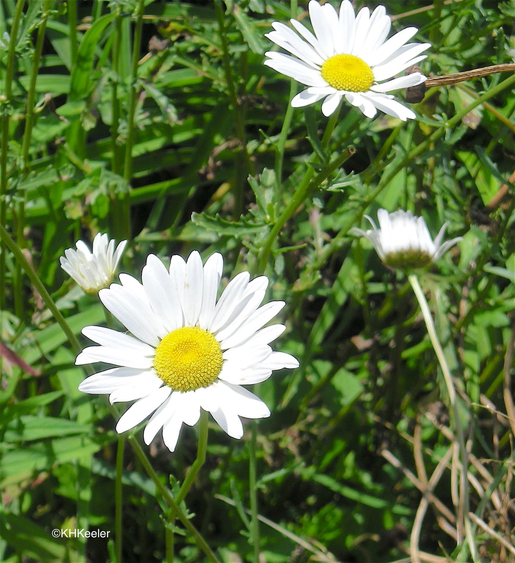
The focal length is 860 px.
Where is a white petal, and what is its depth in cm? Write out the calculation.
Location: (162, 293)
Edge pixels: (149, 256), (175, 329)
Size in pixels = sqrt((175 - 149)**2 + (329 - 256)**2) = 77 px
Real size ~ 1.8 cm
Depth = focal length * real size / size in pixels = 860 * 1.8 / 77 = 20.1 cm
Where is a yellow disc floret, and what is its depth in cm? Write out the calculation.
Location: (188, 359)
Edge pixels: (154, 366), (221, 351)
Size in pixels = sqrt((221 - 154)**2 + (366 - 351)**2) = 69 px
Real size ~ 1.6 cm
Depth = focal length * real size / size in pixels = 860 * 1.6 / 69 = 19.9 cm
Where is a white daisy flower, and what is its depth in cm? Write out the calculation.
Location: (185, 347)
Edge pixels: (79, 386), (283, 325)
Size in pixels = sqrt((283 - 79)**2 + (386 - 325)**2) = 213 px
Real size ~ 4.9 cm
Depth = focal length * real size / size in pixels = 860 * 4.9 / 213 = 19.8 cm
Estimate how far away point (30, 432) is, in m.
0.266
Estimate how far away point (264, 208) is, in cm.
23.7
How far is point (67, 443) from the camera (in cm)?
28.4
